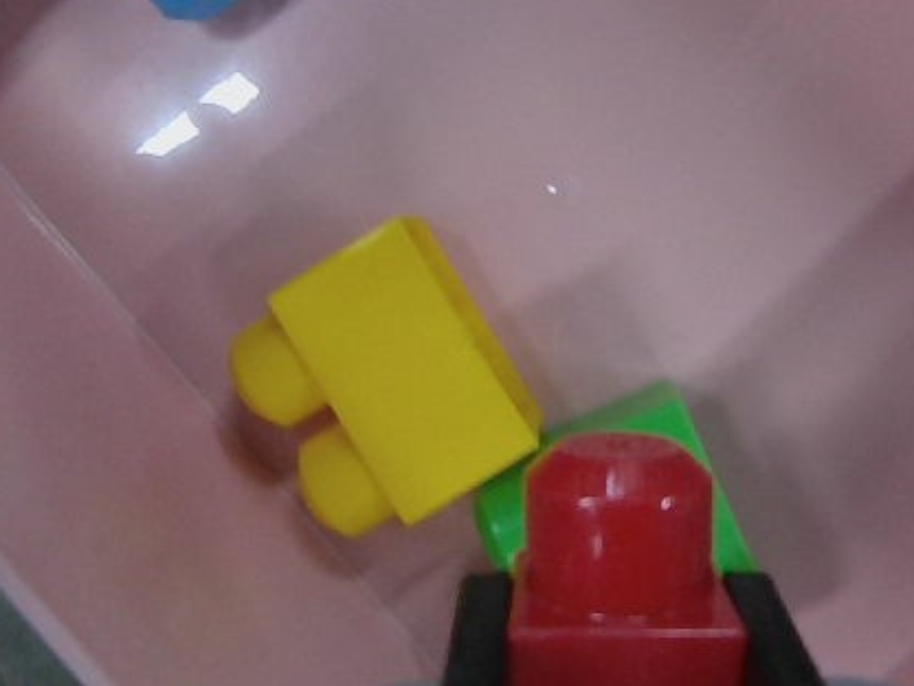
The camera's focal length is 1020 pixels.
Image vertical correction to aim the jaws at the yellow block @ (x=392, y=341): up
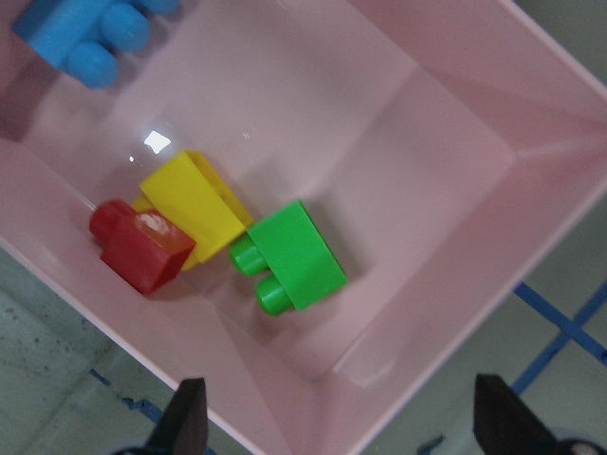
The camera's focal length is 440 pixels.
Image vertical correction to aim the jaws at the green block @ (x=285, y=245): up
